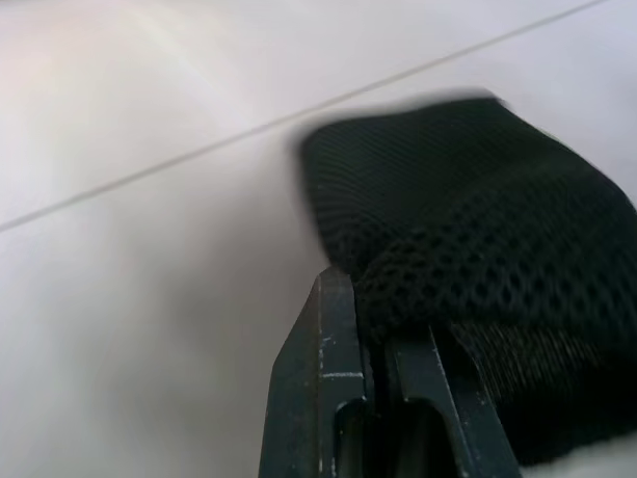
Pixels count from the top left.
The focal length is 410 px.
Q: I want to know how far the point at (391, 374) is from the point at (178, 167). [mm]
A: about 146 mm
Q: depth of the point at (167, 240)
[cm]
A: about 15.7 cm
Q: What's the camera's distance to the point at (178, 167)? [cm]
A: about 17.7 cm
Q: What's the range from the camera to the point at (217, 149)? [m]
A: about 0.183 m
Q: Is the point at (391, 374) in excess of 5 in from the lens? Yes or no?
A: no
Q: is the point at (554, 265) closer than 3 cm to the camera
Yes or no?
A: no
